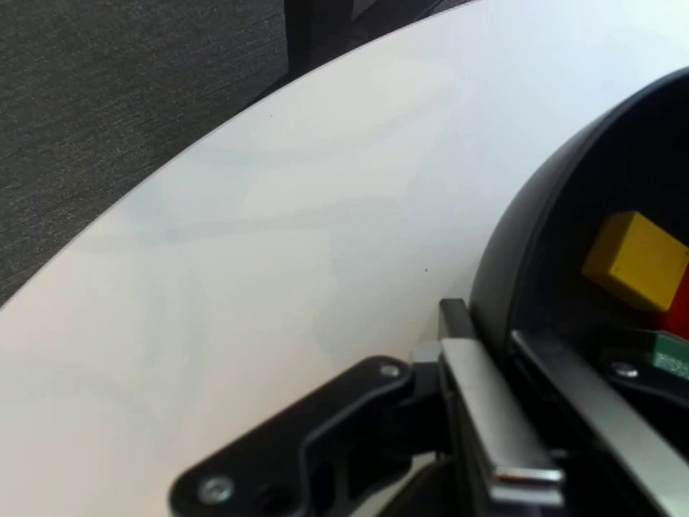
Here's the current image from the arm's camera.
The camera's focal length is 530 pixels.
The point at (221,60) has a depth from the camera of 98 cm.
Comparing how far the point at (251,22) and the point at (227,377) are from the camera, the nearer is the point at (227,377).
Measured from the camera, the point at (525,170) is 23 cm away.
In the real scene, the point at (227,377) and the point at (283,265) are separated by 5 cm, point to point.
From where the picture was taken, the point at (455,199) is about 23 cm away.
